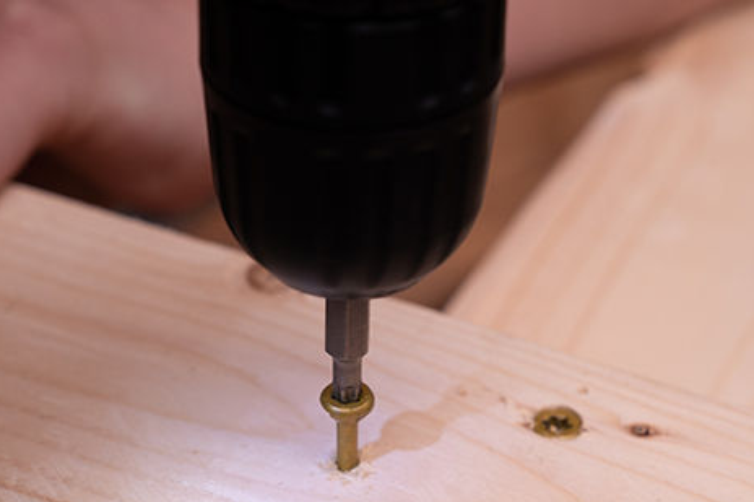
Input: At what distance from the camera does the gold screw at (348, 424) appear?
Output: It's 11.7 inches away.
